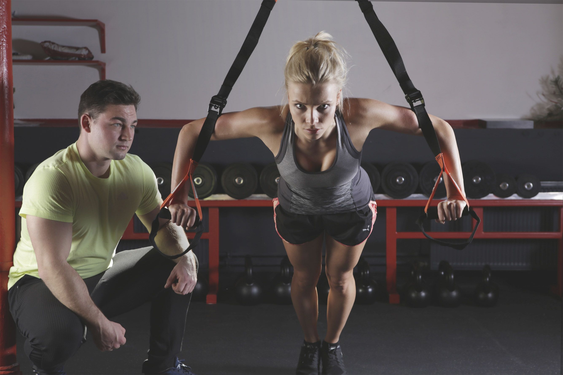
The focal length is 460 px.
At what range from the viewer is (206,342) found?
8.58 feet

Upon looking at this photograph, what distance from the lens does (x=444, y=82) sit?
4.05 metres

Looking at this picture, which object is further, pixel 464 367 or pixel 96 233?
pixel 464 367

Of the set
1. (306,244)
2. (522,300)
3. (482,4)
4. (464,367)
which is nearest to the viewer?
(306,244)

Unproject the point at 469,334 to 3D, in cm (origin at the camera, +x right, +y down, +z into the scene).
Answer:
(112, 87, 275)

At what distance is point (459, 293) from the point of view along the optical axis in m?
3.18

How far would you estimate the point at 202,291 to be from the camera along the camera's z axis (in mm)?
3271

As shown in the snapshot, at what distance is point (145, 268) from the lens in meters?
1.84

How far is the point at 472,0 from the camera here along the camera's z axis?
13.0ft

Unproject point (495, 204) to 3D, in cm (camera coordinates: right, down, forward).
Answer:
(152, 12, 329)

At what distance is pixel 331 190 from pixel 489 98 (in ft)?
9.87

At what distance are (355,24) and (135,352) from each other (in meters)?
3.09

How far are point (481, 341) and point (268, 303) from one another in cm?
140

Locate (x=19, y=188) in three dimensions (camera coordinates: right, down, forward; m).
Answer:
(-1.85, 0.01, 3.25)

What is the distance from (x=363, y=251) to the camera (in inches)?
149

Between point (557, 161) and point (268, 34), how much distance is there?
8.48ft

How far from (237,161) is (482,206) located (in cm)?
186

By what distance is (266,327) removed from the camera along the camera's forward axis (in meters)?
2.85

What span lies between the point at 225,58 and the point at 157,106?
73cm

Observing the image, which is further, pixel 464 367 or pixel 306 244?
pixel 464 367

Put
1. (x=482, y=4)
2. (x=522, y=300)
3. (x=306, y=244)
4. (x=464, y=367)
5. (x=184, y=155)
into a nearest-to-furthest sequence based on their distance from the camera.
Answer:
(x=184, y=155)
(x=306, y=244)
(x=464, y=367)
(x=522, y=300)
(x=482, y=4)

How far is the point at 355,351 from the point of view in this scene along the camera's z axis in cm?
251

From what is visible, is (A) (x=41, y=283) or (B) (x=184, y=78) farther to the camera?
(B) (x=184, y=78)
